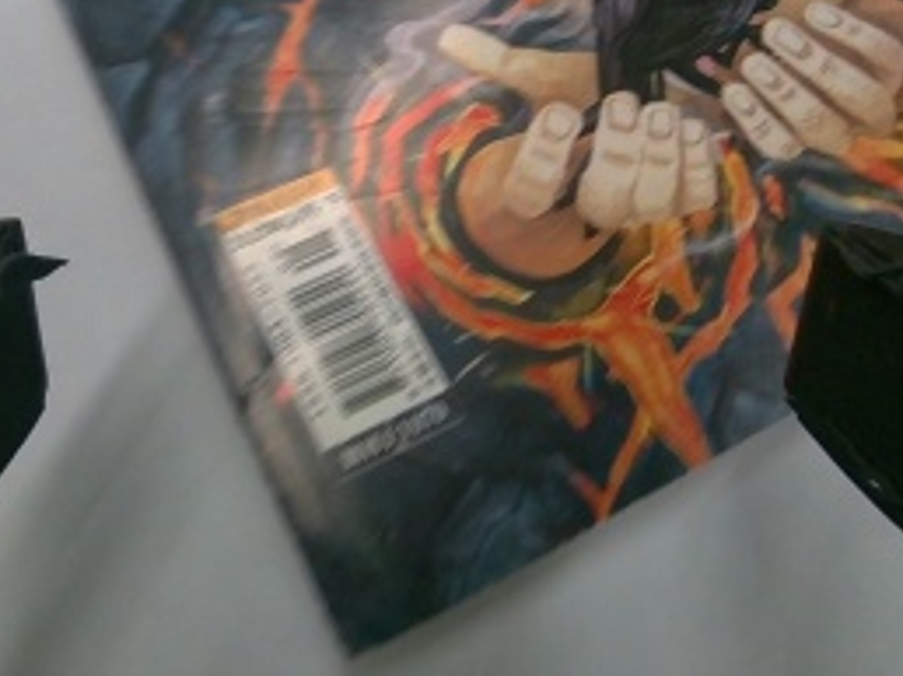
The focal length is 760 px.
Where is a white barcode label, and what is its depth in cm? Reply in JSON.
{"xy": [334, 313], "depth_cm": 12.4}
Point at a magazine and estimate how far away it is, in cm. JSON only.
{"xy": [537, 201], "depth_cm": 13.2}
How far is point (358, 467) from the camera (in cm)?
11.6
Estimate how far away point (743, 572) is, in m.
0.114
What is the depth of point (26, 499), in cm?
11.2
